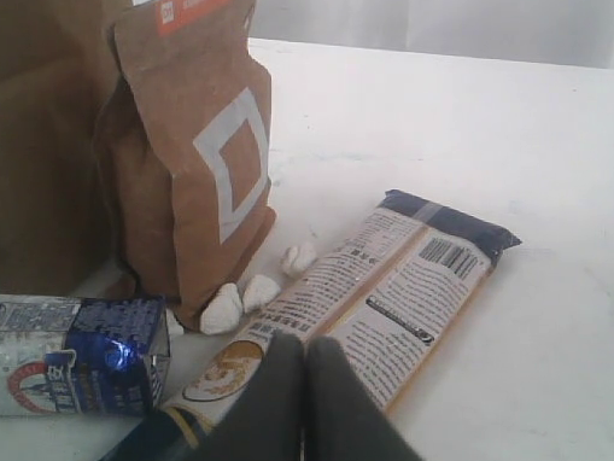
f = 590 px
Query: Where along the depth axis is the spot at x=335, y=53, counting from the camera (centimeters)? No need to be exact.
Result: 72 centimeters
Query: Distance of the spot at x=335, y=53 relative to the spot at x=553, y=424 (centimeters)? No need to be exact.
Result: 52 centimeters
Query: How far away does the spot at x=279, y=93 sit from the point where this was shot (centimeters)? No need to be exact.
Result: 62 centimeters
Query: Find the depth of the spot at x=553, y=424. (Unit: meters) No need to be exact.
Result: 0.31 meters
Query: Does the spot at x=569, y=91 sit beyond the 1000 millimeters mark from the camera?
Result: no
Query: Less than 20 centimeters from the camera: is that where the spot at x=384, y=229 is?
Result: no
